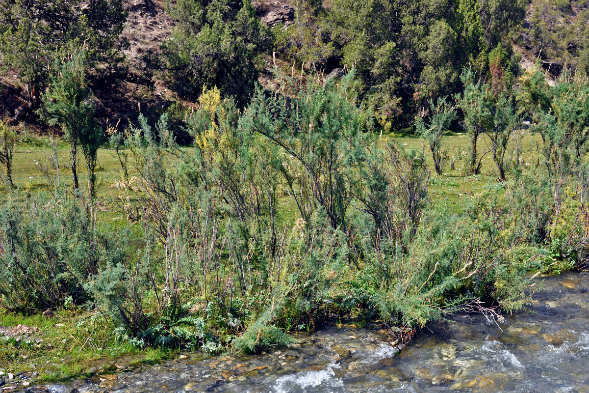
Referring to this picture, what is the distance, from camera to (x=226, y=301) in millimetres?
7309

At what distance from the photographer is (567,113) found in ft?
49.4

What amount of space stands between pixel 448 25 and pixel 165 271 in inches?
1605

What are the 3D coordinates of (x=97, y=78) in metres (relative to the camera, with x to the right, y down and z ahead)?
(-14.32, -8.53, 34.34)

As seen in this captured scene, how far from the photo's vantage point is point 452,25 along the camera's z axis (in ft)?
150

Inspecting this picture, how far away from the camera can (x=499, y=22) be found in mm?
56750

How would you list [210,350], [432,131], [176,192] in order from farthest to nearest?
[432,131] > [176,192] > [210,350]

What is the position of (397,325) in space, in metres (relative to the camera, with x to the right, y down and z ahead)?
(1.62, 2.02, 7.41)

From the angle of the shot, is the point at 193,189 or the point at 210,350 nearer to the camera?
the point at 210,350

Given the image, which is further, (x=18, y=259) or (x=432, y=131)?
(x=432, y=131)

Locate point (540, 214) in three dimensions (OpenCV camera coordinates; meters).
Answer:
(5.49, 0.40, 10.55)

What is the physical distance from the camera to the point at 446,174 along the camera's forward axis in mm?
20172

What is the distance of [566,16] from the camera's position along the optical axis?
76625 millimetres

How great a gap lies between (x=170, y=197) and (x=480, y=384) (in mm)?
6960

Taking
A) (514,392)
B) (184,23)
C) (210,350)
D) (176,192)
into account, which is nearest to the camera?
(514,392)

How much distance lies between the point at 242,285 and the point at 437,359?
3.12 meters

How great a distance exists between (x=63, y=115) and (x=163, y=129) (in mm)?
4002

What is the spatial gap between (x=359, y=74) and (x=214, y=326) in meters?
36.3

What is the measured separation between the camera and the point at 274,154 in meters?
9.30

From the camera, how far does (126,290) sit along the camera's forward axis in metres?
6.48

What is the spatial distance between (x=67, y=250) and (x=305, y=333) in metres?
3.94

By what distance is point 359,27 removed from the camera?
42.3 m

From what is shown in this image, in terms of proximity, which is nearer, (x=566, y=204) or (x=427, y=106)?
(x=566, y=204)
